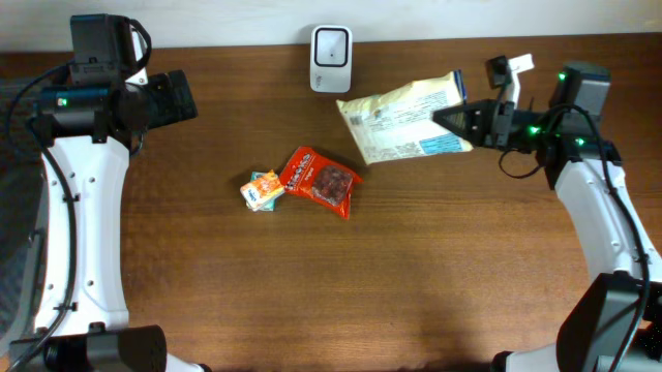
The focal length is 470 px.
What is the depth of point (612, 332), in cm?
43.0
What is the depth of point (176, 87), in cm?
64.4
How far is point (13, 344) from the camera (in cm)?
39.1
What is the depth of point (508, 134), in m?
0.638
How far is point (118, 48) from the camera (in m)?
0.512
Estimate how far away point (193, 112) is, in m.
0.653
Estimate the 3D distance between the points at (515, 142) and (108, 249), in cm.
53.3
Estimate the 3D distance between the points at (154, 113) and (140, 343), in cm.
29.9
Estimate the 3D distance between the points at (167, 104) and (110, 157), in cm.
20.3
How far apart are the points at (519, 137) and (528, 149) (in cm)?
2.7
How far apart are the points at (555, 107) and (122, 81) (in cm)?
54.8
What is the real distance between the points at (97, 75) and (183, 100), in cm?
15.9
